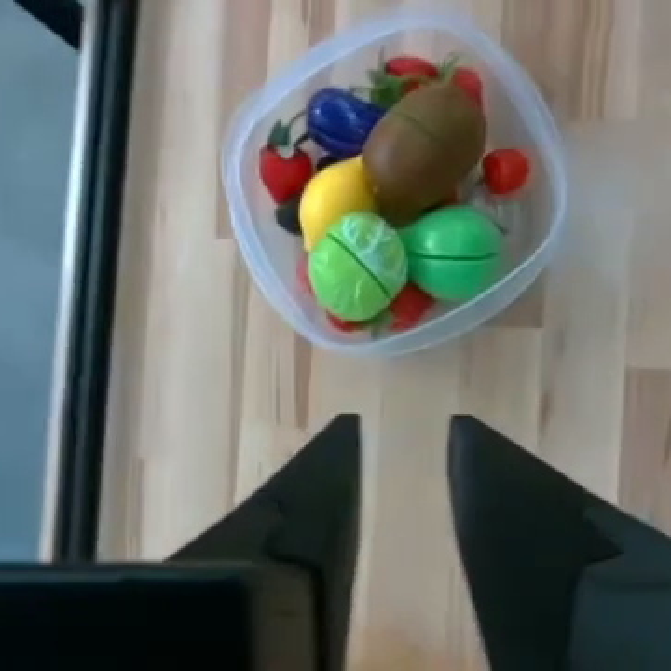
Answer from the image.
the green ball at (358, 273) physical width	0.05 meters
